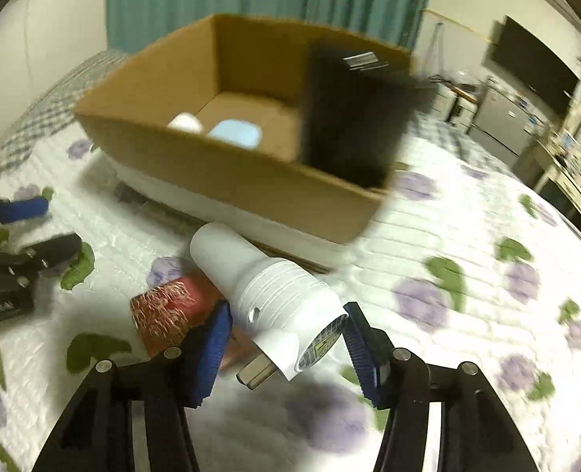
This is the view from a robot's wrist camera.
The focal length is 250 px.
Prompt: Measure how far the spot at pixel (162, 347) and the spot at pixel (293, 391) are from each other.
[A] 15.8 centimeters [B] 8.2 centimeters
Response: B

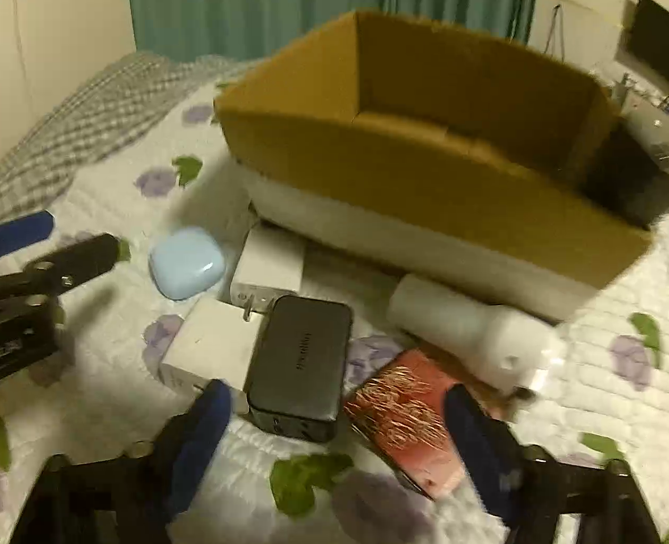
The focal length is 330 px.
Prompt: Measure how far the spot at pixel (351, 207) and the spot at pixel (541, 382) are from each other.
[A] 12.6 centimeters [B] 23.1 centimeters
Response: A

